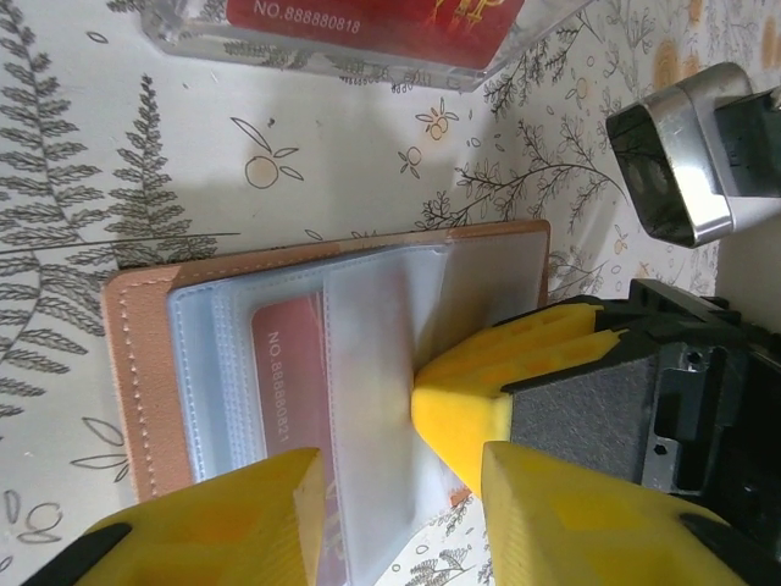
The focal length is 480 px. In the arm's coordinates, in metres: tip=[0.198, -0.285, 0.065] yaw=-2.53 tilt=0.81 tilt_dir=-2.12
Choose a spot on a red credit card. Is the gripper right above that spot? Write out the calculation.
Red credit card: at (288, 336)
Where the gripper would land: (303, 414)
Error right in the picture ≈ -0.003 m
Error up in the picture ≈ 0.022 m
Picture right, in the arm's axes = (cos(yaw), sin(yaw)) = (cos(-2.53), sin(-2.53)) = (-0.819, -0.574)
Picture up, in the arm's axes = (-sin(yaw), cos(yaw)) = (0.574, -0.819)
Move = error right × picture right + error up × picture up = -0.003 × (-0.819, -0.574) + 0.022 × (0.574, -0.819) = (0.015, -0.016) m
Target = tip + move = (0.198, -0.285) + (0.015, -0.016) = (0.213, -0.301) m
Distance to move = √(0.015² + (-0.016)²) = 0.022 m
Lined up (within 0.02 m)? 0.022 ≥ 0.02, so no
